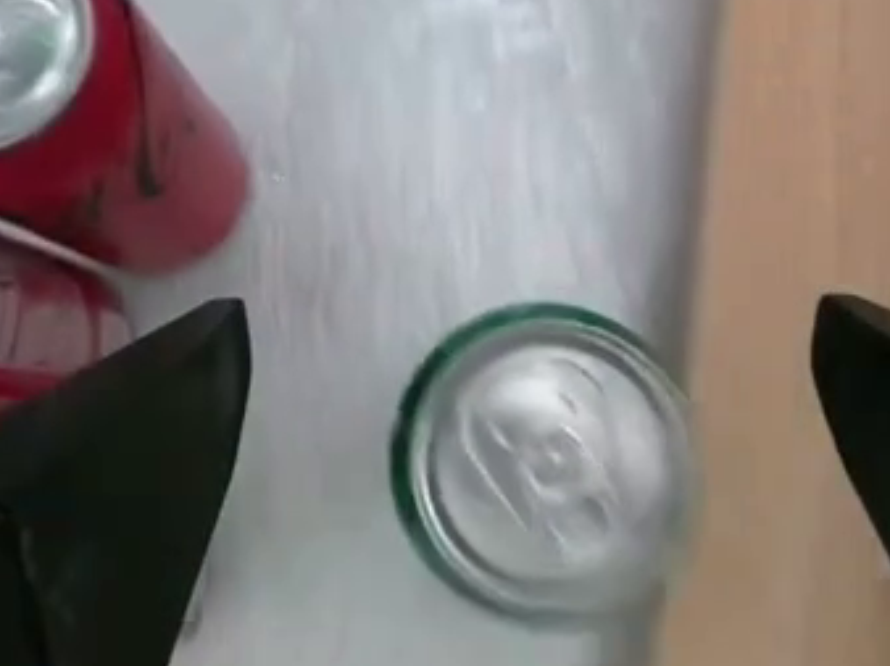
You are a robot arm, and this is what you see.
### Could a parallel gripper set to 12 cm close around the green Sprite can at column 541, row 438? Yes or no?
Yes.

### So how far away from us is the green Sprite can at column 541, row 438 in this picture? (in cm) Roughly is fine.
Around 16 cm.

